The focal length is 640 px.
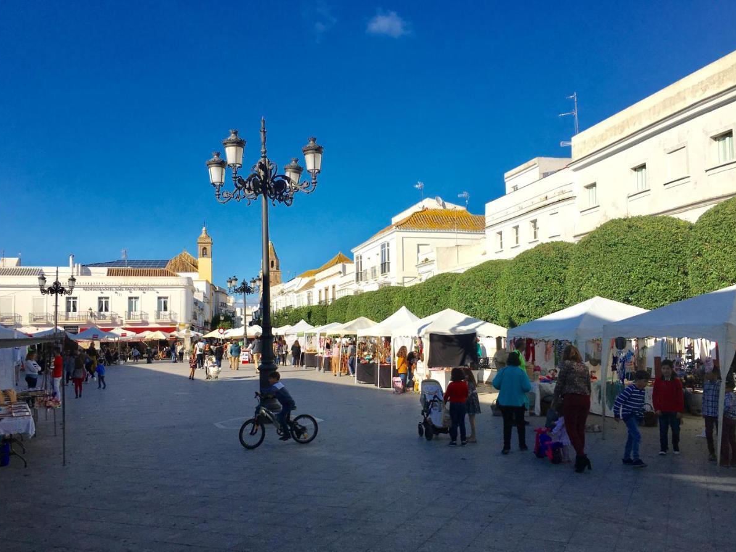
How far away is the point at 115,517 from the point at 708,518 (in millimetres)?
5824

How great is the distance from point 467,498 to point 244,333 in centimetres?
3517

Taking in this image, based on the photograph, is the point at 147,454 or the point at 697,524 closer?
the point at 697,524

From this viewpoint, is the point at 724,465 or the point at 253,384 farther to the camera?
the point at 253,384

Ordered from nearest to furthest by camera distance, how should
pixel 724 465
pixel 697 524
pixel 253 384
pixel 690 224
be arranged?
pixel 697 524, pixel 724 465, pixel 690 224, pixel 253 384

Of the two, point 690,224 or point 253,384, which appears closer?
point 690,224

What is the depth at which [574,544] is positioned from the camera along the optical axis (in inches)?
215

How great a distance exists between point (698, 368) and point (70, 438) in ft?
46.1

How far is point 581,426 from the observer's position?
8.35 m

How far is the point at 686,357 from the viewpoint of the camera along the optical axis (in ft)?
58.5

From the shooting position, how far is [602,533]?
5.76 m

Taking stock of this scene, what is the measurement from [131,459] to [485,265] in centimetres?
1827

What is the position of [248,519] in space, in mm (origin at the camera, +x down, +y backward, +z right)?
(2409, -6399, -1185)

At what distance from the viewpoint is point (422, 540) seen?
5.66m

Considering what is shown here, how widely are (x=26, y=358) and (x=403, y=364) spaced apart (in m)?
11.2

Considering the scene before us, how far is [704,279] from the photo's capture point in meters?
15.6

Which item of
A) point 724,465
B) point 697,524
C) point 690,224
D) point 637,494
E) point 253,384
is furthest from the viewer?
point 253,384

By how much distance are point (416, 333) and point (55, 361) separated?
10330 millimetres

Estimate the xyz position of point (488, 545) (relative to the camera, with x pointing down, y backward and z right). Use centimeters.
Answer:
(230, -549, 103)

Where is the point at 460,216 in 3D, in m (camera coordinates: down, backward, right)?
(-4.55, -48.91, 7.04)

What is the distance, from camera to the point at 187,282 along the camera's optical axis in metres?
62.8

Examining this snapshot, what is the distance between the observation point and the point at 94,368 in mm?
26837

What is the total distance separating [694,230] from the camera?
15974mm
